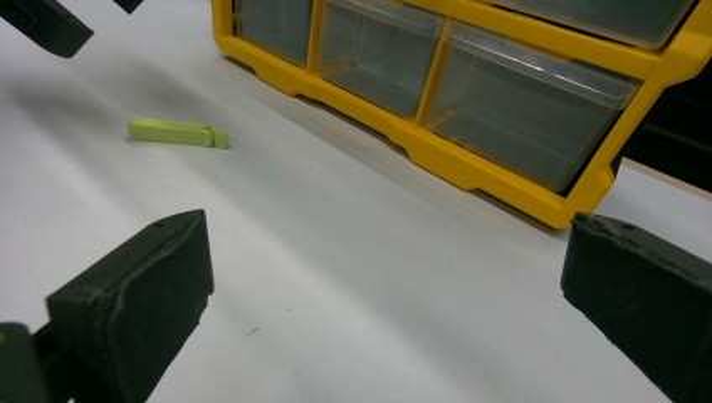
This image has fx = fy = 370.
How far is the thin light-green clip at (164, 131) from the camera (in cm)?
24.4
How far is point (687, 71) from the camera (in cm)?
17.8
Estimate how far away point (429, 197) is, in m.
0.263
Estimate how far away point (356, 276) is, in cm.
19.3
